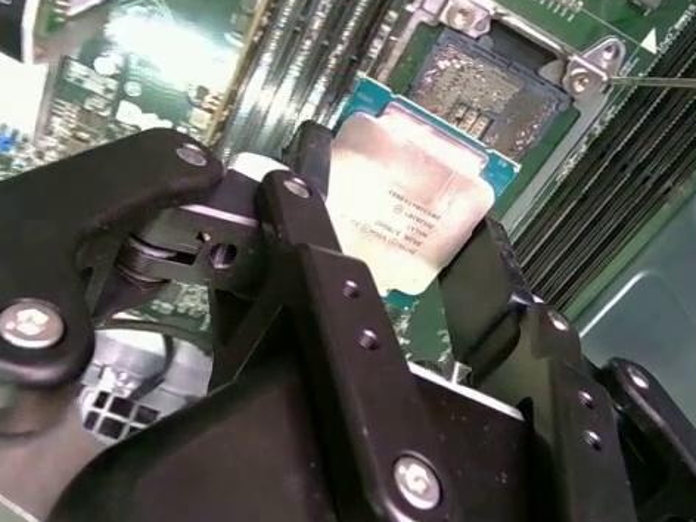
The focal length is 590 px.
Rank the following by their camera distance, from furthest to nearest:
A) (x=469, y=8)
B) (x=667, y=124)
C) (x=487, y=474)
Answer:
(x=667, y=124), (x=469, y=8), (x=487, y=474)

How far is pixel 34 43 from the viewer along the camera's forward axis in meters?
0.129

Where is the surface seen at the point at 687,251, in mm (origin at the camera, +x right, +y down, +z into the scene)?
(125, -4, 214)

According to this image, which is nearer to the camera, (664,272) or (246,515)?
(246,515)

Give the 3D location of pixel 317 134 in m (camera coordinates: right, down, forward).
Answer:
(-0.007, -0.030, 0.137)

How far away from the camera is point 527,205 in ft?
0.728

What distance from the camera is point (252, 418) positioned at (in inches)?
2.66

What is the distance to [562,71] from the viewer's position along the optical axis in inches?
7.57

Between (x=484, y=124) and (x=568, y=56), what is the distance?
34mm

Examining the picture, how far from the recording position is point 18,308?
0.204 ft

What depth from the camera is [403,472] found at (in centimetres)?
6.2

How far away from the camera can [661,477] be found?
0.323ft

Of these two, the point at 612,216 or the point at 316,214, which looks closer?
the point at 316,214

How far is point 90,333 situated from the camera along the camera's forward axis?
6.5 cm

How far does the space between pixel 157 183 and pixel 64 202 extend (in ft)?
0.054

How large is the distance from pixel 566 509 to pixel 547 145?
0.162 meters

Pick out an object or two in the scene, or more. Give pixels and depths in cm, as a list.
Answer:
- cpu [409,202]: 14.5 cm
- open socket [500,75]: 19.3 cm

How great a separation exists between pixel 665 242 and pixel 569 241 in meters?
0.036
